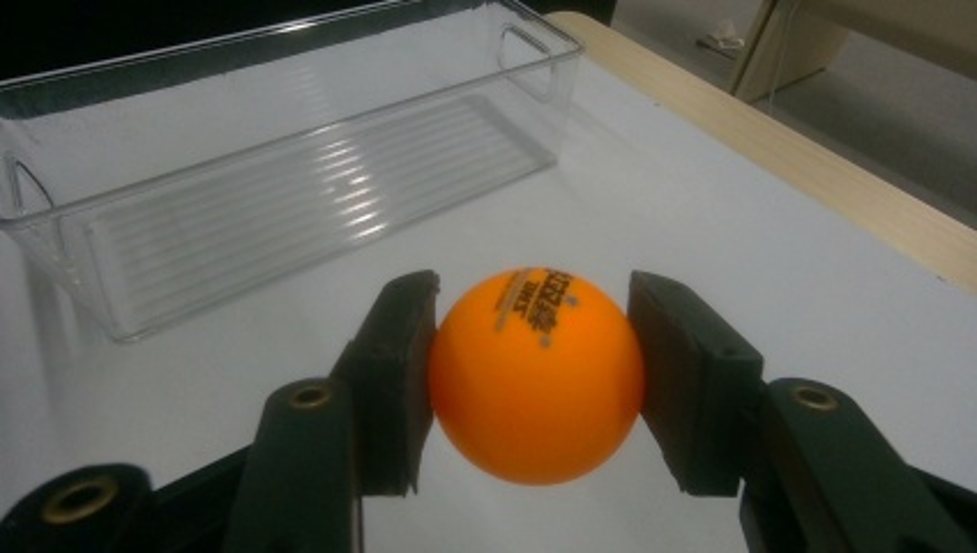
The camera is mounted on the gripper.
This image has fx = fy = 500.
The orange table tennis ball is approximately 0.034 m in width.
Looking at the tray and the orange table tennis ball, what sits nearer the lens is the orange table tennis ball.
